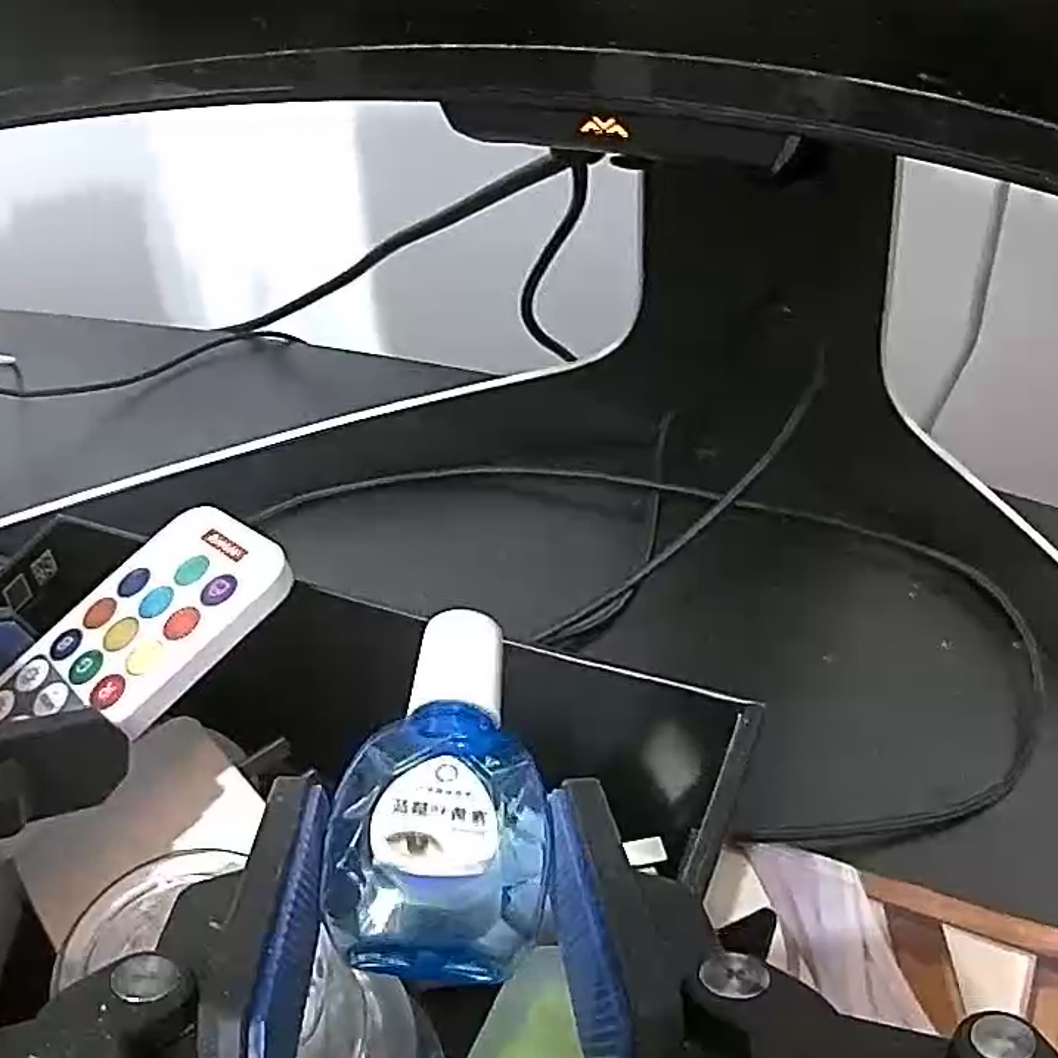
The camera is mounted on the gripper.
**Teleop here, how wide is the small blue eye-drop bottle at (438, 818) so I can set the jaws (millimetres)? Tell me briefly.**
The breadth of the small blue eye-drop bottle at (438, 818) is about 28 mm.

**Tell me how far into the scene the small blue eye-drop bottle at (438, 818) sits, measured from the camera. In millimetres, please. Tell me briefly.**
The z-distance from the camera to the small blue eye-drop bottle at (438, 818) is 112 mm.

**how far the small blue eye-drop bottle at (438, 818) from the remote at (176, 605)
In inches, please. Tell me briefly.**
The small blue eye-drop bottle at (438, 818) and the remote at (176, 605) are 3.4 in apart.

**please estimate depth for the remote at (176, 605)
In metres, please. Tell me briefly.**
The distance from the camera to the remote at (176, 605) is 0.175 m.

